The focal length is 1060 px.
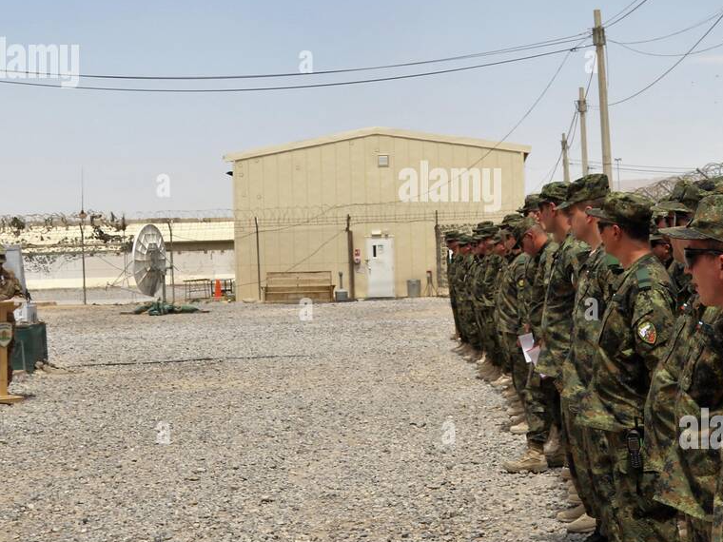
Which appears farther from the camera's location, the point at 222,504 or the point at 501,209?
the point at 501,209

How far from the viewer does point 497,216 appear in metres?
40.4

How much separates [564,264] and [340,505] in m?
2.45

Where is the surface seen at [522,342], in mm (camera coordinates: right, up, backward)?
(1185, -529, -7743)

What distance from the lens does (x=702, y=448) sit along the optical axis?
12.5 ft

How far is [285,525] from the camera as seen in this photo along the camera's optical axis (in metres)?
7.41

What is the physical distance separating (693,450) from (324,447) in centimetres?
663

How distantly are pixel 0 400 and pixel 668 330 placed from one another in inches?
439

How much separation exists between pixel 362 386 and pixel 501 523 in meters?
7.24

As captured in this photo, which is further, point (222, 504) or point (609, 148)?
point (609, 148)

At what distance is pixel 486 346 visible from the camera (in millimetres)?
15586

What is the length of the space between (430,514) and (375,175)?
3315 cm

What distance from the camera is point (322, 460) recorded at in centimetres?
959

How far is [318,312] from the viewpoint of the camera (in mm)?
32353

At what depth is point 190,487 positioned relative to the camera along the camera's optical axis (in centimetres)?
869

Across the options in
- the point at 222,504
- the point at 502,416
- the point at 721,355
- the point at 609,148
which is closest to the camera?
the point at 721,355

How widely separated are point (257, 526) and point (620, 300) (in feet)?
11.3

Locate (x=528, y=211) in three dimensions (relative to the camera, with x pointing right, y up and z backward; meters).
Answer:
(1.69, 0.60, -10.61)

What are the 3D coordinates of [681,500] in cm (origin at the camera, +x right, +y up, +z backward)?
(117, -84, -381)

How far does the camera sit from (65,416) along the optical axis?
13030mm

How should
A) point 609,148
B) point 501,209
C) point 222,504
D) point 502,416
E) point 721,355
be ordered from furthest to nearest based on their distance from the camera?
1. point 501,209
2. point 609,148
3. point 502,416
4. point 222,504
5. point 721,355

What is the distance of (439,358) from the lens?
1788 cm

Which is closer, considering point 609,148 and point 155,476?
point 155,476
